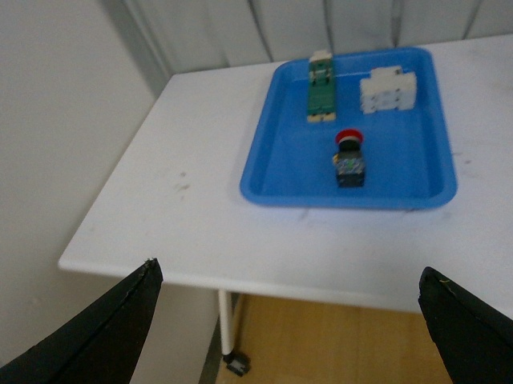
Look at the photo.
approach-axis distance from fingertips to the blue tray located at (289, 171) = 35 centimeters.
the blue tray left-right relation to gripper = Right.
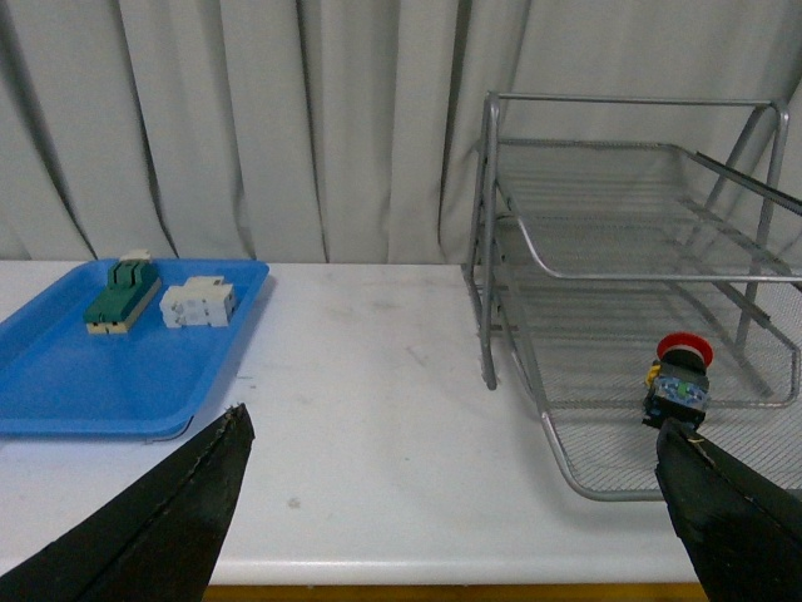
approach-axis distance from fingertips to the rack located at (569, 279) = 27 centimeters.
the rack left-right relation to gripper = Right.
